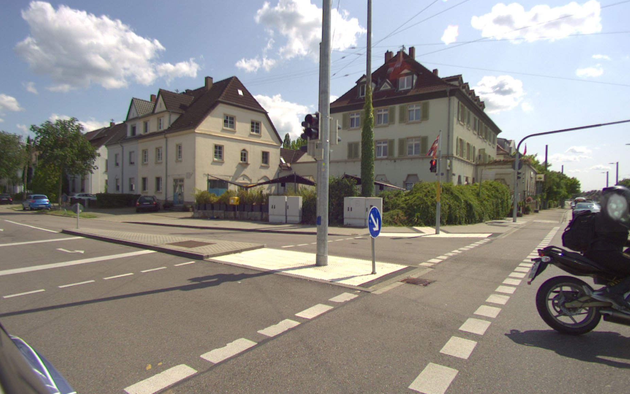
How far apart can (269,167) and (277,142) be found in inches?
119

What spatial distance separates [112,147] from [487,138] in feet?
149

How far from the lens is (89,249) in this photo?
9.43m

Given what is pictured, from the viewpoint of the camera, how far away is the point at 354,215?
57.7 ft

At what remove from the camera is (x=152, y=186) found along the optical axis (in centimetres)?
3530

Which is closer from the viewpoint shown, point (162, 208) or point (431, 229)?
point (431, 229)

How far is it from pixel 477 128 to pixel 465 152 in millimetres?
6355

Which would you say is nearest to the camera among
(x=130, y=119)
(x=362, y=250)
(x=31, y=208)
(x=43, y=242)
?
(x=362, y=250)

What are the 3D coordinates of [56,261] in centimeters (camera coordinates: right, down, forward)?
(-599, 145, 777)

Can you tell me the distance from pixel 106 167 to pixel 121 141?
653 centimetres

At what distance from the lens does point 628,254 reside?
3.72 meters

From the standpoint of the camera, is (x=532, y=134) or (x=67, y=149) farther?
(x=67, y=149)

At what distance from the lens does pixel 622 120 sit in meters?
18.1

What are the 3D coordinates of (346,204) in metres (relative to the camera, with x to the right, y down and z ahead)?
(1.65, 0.36, 17.71)

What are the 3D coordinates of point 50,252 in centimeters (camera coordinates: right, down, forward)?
(-701, 144, 890)

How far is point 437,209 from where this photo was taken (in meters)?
17.6

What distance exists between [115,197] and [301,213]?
25629 mm

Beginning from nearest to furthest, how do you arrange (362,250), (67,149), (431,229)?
(362,250) < (431,229) < (67,149)

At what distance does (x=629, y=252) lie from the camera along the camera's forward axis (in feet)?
11.9

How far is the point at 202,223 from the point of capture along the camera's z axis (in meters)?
19.3

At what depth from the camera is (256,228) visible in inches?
648

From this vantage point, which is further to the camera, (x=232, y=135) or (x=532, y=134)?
(x=232, y=135)

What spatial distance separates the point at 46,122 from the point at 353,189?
26967 mm
